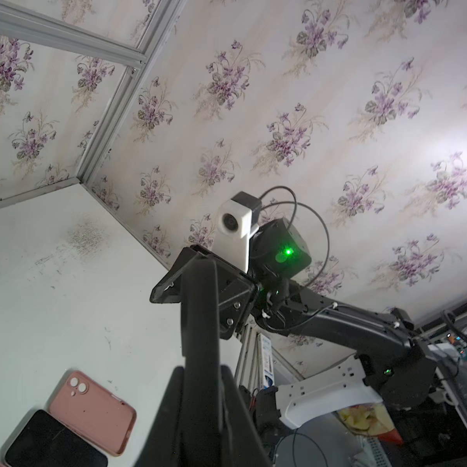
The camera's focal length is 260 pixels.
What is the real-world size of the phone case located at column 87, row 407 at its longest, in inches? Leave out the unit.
6.0
